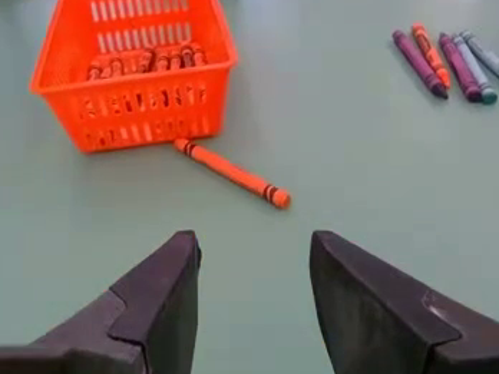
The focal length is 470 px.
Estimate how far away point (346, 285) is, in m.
0.083
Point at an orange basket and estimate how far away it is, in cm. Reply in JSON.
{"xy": [118, 17], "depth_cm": 39.5}
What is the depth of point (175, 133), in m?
0.323
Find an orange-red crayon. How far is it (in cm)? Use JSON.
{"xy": [274, 195], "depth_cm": 29.5}
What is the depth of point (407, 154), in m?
0.338
